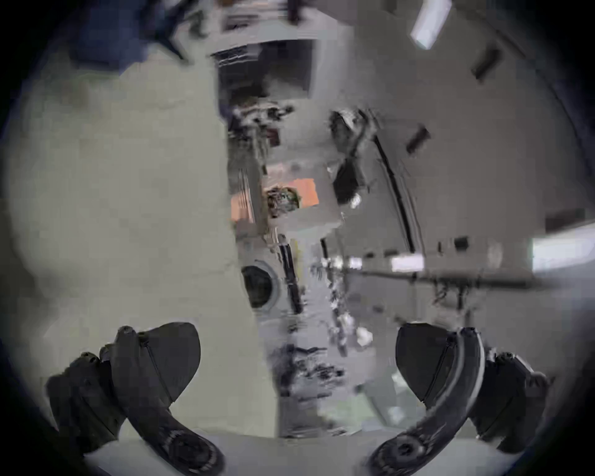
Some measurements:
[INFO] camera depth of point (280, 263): 1.36 m
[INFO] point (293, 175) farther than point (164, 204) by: 6.43 m
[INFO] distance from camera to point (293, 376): 3.39 m
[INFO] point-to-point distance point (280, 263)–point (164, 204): 1.13 m
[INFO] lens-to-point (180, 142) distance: 0.33 m
